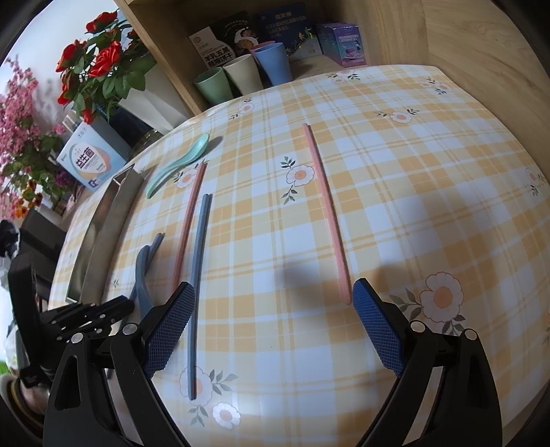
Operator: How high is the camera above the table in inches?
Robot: Approx. 6 inches.
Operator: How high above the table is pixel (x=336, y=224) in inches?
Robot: Approx. 0 inches.
